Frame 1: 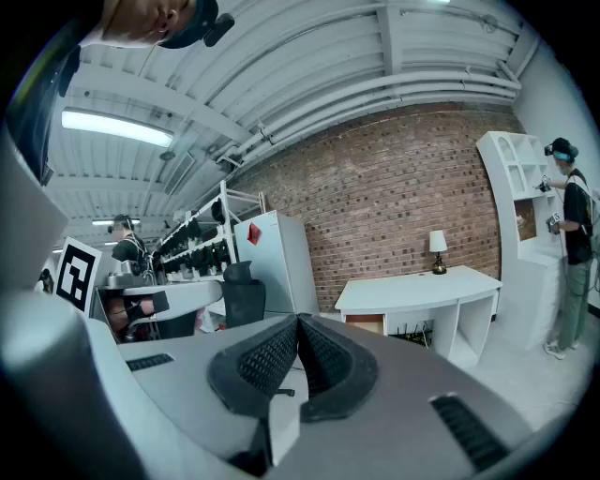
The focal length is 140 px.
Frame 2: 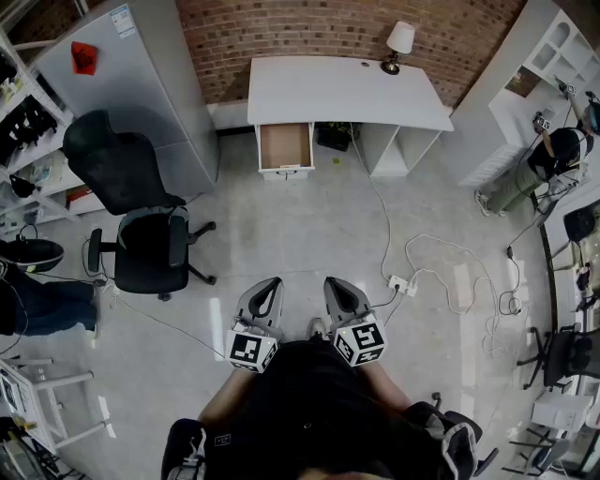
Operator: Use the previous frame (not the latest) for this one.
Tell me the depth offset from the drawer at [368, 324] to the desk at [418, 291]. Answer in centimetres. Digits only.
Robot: -14.4
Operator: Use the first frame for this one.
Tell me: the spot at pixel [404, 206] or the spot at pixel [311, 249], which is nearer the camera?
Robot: spot at pixel [404, 206]
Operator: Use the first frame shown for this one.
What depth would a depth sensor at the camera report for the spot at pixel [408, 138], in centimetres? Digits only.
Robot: 104.1
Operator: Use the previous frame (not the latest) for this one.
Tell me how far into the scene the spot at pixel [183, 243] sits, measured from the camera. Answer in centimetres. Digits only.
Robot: 174.2
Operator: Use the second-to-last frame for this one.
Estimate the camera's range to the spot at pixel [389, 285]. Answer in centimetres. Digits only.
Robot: 107.0
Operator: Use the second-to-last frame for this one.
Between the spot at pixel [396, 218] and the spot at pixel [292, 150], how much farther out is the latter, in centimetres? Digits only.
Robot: 40.1
